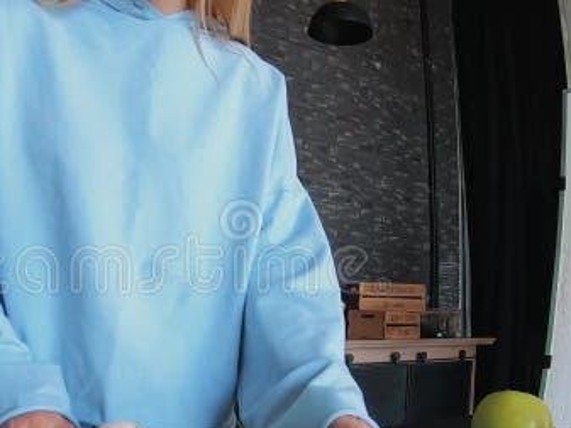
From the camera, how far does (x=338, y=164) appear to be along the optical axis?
6571 mm

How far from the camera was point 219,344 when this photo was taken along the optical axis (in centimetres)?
118

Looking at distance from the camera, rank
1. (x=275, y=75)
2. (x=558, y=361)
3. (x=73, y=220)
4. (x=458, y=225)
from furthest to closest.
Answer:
1. (x=458, y=225)
2. (x=558, y=361)
3. (x=275, y=75)
4. (x=73, y=220)

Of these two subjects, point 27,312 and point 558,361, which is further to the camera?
point 558,361

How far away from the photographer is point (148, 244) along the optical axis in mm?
1129

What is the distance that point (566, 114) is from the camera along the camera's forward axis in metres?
4.42

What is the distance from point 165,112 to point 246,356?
396 millimetres

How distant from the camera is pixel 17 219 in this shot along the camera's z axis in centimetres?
108

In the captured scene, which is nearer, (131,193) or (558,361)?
(131,193)

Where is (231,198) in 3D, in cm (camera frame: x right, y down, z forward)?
(-9, -2, 123)

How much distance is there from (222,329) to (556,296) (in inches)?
134

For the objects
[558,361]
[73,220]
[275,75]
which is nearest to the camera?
[73,220]

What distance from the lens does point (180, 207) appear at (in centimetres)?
115

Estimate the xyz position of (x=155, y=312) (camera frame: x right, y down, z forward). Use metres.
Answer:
(-0.19, 0.15, 1.12)

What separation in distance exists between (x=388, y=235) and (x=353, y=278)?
1.82ft

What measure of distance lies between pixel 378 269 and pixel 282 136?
5534 millimetres

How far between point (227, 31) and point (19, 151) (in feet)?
1.40

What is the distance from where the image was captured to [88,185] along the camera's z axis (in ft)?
3.56

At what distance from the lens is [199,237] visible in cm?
117

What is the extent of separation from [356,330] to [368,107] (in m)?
2.44

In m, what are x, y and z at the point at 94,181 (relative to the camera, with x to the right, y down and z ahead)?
(-0.28, -0.05, 1.09)

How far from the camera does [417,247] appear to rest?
7.08 meters

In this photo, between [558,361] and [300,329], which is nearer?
[300,329]
